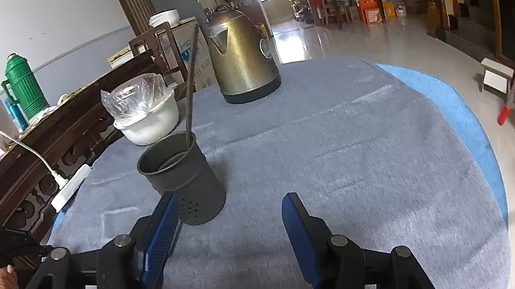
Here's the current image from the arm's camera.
[request] If the robot must push one through a tight opening, which is the safer choice, the dark holder cup or the brass-coloured kettle?
[reply] the dark holder cup
[request] With only a small cloth at hand, which would be harder to cover completely, the dark holder cup or the brass-coloured kettle?
[reply] the brass-coloured kettle
